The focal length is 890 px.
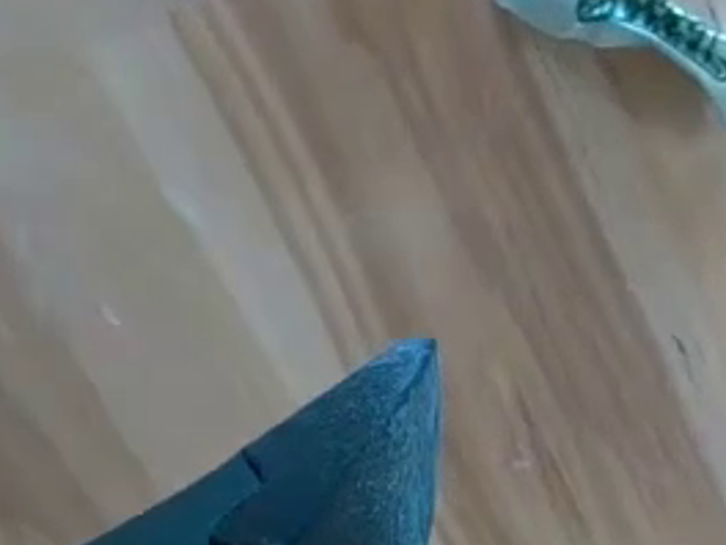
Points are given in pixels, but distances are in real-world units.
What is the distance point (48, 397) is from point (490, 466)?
9.7 centimetres

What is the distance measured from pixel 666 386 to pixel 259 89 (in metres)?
0.110

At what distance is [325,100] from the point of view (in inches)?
7.18

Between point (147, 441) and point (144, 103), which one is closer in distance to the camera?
point (144, 103)

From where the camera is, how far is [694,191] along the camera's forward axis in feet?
0.596

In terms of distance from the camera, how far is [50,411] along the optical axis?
212 millimetres

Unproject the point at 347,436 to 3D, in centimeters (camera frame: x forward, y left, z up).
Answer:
(8.1, 0.1, -1.4)

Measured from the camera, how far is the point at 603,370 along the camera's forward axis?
0.198 m

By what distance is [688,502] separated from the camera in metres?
0.209

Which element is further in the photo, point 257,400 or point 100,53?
point 257,400

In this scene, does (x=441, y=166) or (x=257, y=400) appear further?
(x=257, y=400)

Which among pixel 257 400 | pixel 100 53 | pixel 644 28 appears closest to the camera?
pixel 644 28

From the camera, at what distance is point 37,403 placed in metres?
0.212

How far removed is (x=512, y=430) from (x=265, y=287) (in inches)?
2.52

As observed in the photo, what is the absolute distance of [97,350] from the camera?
0.206 meters

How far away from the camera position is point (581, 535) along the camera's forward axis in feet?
0.702

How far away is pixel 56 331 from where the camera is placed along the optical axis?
0.205 metres

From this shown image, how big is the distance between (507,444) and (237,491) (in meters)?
0.142

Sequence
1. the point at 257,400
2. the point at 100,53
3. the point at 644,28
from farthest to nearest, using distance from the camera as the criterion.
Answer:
the point at 257,400 > the point at 100,53 > the point at 644,28

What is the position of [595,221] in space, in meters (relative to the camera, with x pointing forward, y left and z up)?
(0.186, -0.050, 0.011)

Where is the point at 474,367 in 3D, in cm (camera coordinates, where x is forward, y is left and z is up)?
(20.0, -2.5, -2.1)

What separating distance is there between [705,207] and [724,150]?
13 mm

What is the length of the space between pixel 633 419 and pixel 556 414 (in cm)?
1.8
